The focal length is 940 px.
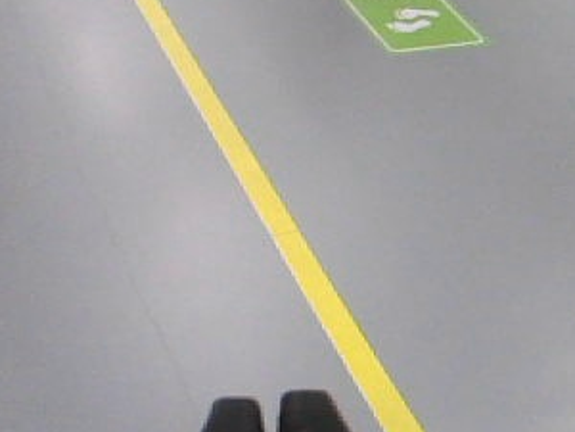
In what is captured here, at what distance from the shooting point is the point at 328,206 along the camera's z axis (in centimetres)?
172.3

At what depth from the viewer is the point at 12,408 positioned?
1.285 meters

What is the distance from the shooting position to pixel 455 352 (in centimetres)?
148.8

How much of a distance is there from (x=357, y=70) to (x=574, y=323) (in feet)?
2.623

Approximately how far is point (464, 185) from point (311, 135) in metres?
0.316

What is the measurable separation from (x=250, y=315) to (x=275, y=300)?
0.056 meters

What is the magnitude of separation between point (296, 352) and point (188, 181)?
1.423ft

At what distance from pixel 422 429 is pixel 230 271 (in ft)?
1.330

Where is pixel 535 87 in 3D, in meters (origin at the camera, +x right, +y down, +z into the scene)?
(0.563, -0.292, 2.172)

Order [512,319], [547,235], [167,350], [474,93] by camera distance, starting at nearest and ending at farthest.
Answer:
[167,350] < [512,319] < [547,235] < [474,93]

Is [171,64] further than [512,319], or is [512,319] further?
[171,64]

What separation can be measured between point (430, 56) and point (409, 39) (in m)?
0.078

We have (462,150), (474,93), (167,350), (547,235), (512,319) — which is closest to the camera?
(167,350)

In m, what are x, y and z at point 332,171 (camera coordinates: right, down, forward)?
(0.085, -0.084, 1.804)

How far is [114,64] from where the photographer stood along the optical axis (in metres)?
1.979

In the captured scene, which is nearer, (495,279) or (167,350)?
(167,350)

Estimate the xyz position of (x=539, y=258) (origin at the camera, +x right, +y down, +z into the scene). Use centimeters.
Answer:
(44.9, 7.5, 170.1)

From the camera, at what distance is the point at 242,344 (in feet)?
4.703

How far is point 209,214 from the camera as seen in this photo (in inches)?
65.24

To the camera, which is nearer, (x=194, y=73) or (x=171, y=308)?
(x=171, y=308)

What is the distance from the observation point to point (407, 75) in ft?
6.973

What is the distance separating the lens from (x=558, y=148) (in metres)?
1.990

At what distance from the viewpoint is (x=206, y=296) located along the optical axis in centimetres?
149.9
